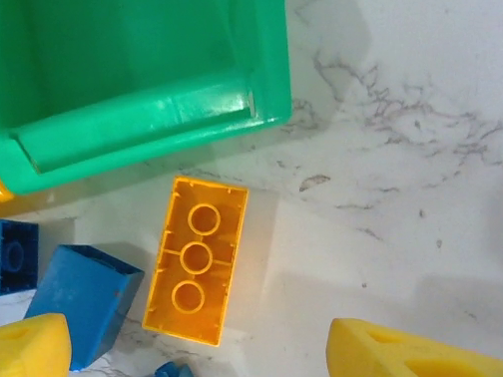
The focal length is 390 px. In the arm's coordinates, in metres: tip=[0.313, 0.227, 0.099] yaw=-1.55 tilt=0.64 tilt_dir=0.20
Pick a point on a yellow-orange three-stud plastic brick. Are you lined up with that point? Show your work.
Yellow-orange three-stud plastic brick: at (196, 259)
Spot straight below the gripper: (220, 309)
Offset right in the picture ≈ -0.010 m
Offset up in the picture ≈ 0.019 m
Picture right, in the arm's axes = (cos(yaw), sin(yaw)) = (cos(-1.55), sin(-1.55)) = (0.021, -1.000)
Picture up, in the arm's axes = (-sin(yaw), cos(yaw)) = (1.000, 0.021)
Move = offset right × picture right + offset up × picture up = -0.010 × (0.021, -1.000) + 0.019 × (1.000, 0.021) = (0.019, 0.010) m
New position = tip + move = (0.313, 0.227) + (0.019, 0.010) = (0.332, 0.237) m
Length of the move = √(0.019² + 0.010²) = 0.021 m
Lined up (within 0.02 m)? 0.021 ≥ 0.02, so no
